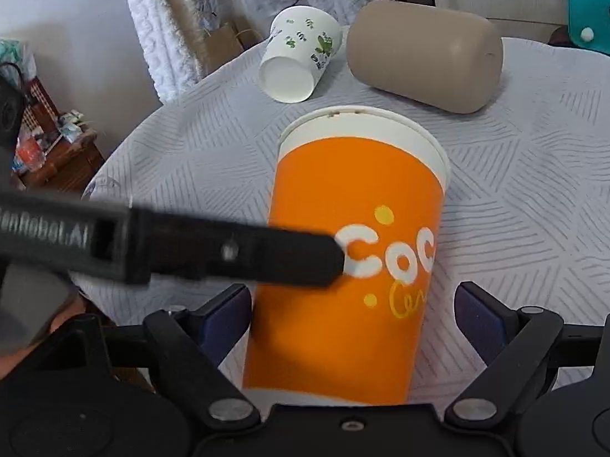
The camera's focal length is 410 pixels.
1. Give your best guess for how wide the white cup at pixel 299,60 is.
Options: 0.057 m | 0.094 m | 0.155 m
0.057 m
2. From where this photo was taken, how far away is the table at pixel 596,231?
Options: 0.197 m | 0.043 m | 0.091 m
0.197 m
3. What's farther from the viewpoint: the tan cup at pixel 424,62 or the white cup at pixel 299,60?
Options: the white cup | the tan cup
the white cup
